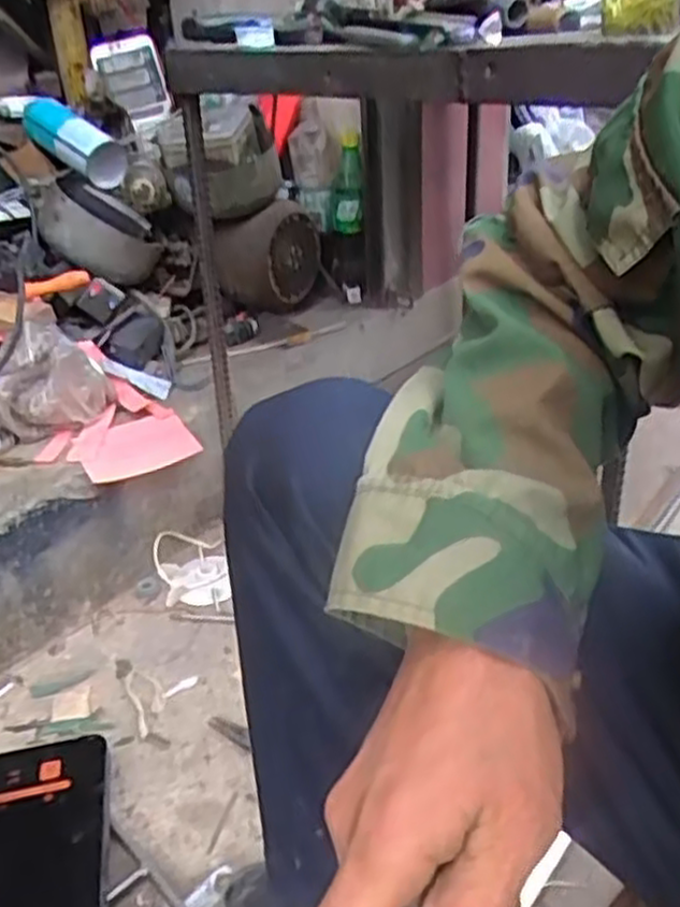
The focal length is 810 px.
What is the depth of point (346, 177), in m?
1.275
